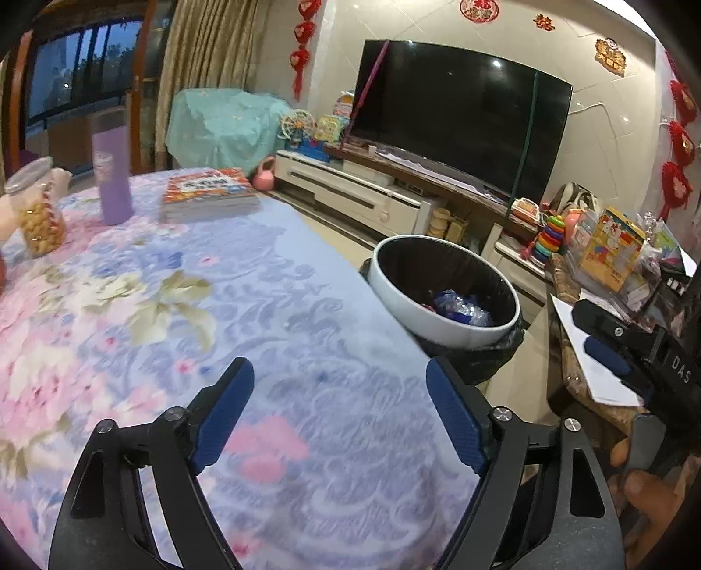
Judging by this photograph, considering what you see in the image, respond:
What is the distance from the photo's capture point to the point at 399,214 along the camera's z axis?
1.314 meters

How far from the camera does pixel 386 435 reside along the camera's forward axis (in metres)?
0.171

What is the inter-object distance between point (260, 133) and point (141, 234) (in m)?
1.687

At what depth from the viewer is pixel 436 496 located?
5.28 inches

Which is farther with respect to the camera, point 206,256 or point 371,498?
point 206,256

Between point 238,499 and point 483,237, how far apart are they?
4.760ft

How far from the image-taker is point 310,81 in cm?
162.2

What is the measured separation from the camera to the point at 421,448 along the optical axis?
16.4 centimetres

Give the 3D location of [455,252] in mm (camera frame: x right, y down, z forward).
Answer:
(181, -55, 387)

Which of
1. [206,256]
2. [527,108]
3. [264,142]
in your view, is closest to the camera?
[206,256]

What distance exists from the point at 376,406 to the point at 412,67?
1611mm

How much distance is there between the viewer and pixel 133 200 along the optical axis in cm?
41.1

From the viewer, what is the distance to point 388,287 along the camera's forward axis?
270mm

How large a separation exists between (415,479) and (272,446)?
0.326 ft

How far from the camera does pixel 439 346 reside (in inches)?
9.82

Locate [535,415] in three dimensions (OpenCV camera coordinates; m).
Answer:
(0.420, 0.269, 0.412)

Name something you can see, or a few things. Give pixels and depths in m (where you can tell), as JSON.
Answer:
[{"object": "floral tablecloth", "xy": [175, 307], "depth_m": 0.226}, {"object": "white-rimmed trash bin", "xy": [456, 327], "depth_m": 0.235}, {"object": "TV", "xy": [456, 119], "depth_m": 1.075}, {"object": "snack jar", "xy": [37, 211]}, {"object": "purple tumbler", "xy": [112, 176]}]

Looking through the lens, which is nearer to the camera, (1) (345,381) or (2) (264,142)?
(1) (345,381)
